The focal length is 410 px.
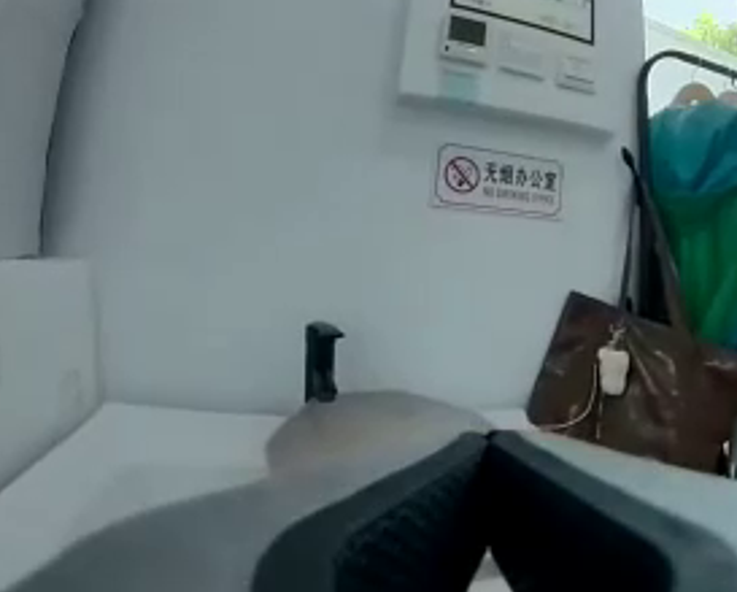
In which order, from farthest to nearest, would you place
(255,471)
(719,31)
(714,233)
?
(719,31) > (714,233) > (255,471)

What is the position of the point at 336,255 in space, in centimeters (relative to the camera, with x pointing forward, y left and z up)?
(68.5, 5.4, 6.6)

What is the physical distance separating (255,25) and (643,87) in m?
0.75

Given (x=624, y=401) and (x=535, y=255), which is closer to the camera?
(x=624, y=401)

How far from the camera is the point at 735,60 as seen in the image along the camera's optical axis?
3.212 ft

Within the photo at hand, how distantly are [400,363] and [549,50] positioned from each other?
0.63 m

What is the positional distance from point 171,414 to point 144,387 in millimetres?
75

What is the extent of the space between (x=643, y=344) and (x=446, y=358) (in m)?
0.35

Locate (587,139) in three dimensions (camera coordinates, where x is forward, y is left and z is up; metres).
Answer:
(0.665, -0.410, 0.302)

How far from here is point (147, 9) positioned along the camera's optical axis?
2.017 feet

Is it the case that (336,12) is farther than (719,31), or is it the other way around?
(719,31)

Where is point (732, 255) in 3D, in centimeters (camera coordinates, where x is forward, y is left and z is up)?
(56.8, -67.9, 5.9)

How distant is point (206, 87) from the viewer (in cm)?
64.0

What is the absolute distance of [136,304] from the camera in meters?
0.68

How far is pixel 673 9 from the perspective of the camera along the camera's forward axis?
0.95 m

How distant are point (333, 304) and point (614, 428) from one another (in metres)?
0.51

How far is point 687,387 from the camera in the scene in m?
0.53

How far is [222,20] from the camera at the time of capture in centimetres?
62.6

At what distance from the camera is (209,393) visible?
696 millimetres

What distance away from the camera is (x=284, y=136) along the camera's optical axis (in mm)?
658

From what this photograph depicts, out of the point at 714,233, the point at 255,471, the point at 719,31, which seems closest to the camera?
the point at 255,471

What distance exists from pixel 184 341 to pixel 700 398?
848 mm

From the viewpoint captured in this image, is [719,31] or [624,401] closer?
[624,401]
